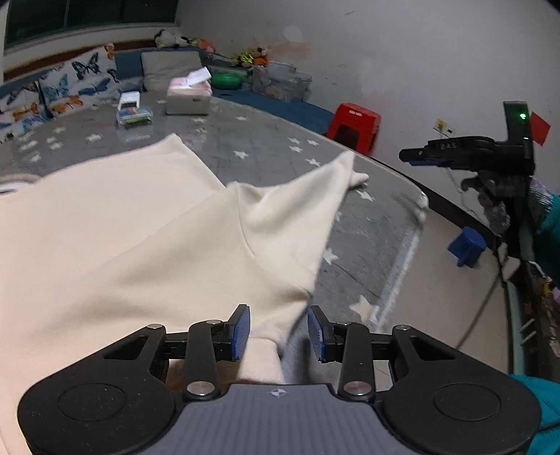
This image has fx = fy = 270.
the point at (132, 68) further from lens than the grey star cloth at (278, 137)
yes

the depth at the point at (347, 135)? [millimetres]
1778 mm

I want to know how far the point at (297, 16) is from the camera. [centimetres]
178.3 cm

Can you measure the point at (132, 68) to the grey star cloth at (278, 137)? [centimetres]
205.7 cm

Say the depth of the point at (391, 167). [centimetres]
201.5 cm

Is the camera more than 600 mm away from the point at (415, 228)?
no

